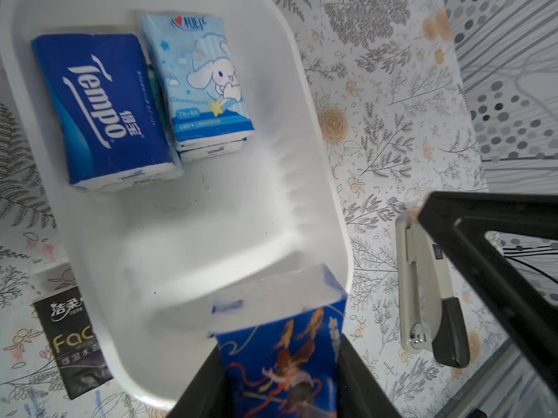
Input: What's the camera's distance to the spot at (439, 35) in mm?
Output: 357mm.
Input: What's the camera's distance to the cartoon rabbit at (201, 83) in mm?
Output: 144mm.
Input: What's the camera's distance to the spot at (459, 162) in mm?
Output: 361mm.
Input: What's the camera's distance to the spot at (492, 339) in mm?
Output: 369mm.
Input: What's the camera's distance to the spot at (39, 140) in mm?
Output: 111mm.
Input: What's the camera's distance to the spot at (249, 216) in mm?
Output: 213mm.
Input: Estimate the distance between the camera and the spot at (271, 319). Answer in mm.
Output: 69mm.
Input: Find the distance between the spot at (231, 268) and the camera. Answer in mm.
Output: 203mm.
